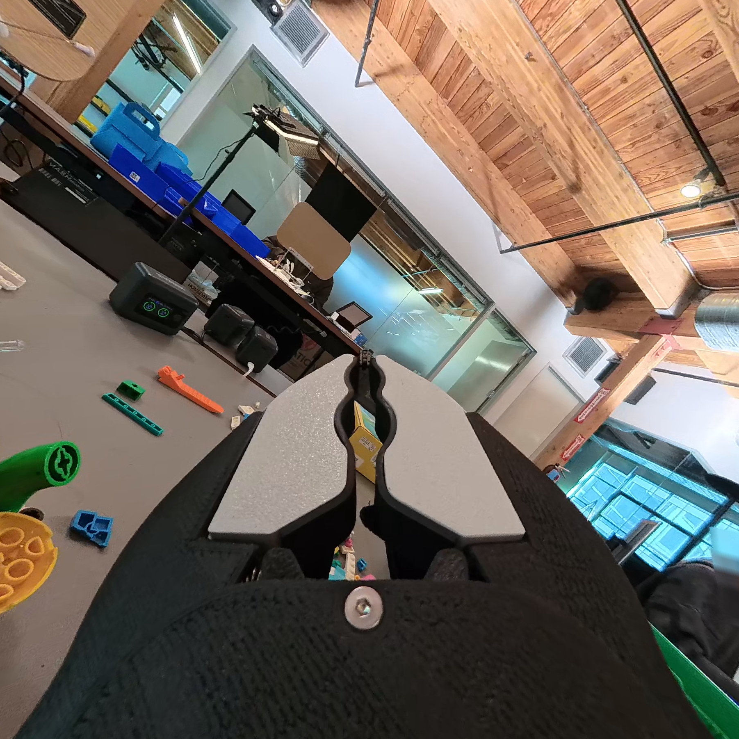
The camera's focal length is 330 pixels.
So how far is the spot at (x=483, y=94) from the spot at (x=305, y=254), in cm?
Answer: 289.9 centimetres
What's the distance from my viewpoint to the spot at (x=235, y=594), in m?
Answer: 0.050 metres
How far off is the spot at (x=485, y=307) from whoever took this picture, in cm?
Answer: 438.7 centimetres
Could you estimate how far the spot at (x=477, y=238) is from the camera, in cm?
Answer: 409.2 centimetres
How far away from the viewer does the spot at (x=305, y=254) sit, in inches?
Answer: 67.1 inches
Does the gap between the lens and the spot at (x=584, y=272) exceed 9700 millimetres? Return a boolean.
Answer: False
